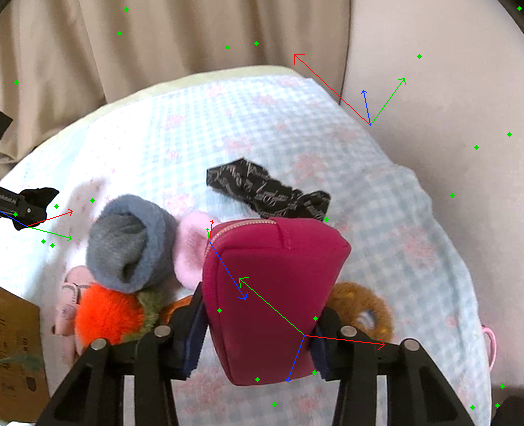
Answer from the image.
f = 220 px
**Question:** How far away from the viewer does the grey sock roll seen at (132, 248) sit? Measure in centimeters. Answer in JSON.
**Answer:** {"result_cm": 13.9}

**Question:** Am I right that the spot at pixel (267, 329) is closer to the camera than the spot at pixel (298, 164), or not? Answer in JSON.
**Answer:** {"result": true}

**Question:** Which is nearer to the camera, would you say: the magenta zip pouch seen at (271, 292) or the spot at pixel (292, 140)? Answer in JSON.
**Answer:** {"result": "magenta zip pouch seen at (271, 292)"}

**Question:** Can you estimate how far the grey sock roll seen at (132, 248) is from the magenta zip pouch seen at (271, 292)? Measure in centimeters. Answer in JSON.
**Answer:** {"result_cm": 11.7}

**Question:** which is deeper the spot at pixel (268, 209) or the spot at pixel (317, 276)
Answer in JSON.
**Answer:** {"result": "spot at pixel (268, 209)"}

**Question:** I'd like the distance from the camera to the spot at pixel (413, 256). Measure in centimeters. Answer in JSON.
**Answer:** {"result_cm": 19.4}

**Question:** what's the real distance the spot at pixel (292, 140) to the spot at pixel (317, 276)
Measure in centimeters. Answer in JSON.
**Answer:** {"result_cm": 26.9}

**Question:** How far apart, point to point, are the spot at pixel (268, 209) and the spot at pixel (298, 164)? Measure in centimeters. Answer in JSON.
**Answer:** {"result_cm": 9.9}

